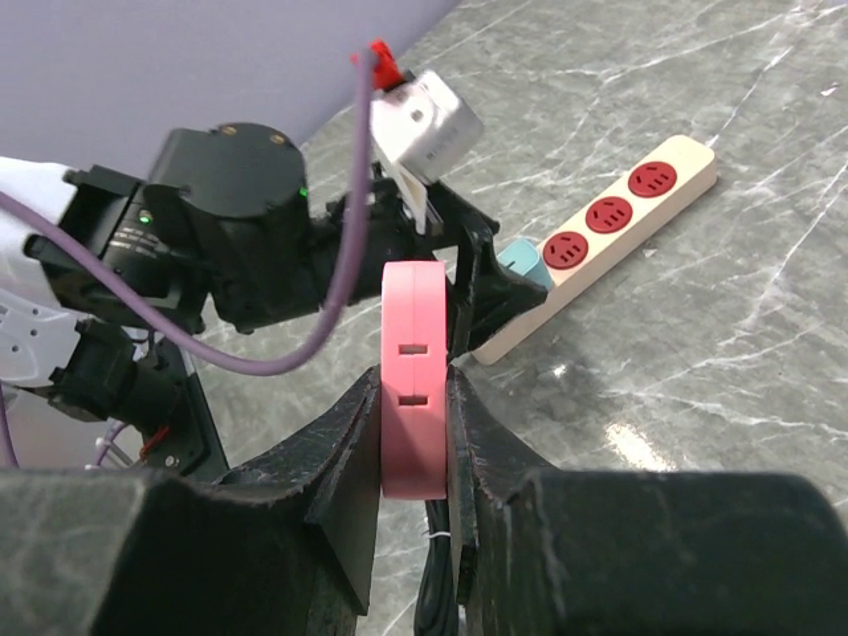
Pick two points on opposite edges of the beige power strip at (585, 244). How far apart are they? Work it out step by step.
Actual size ≈ 5.2 cm
Edge pixels: (567, 222), (607, 271)
Size in the image = sqrt((607 - 567)^2 + (271 - 222)^2) = 63 px
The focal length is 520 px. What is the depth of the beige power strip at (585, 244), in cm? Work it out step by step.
Depth = focal length * actual size / size in the image = 520 * 5.2 / 63 = 42.9 cm
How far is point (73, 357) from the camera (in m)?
0.459
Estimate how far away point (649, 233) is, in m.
0.425
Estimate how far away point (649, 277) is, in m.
0.410
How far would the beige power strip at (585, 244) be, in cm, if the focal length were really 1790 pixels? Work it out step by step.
Depth = focal length * actual size / size in the image = 1790 * 5.2 / 63 = 147.7 cm
